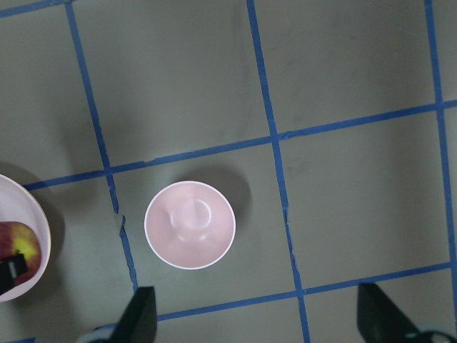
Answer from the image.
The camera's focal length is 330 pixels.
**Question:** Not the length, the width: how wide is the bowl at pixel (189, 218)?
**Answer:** Around 11.9 cm

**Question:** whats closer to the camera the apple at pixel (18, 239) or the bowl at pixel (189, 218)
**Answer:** The apple

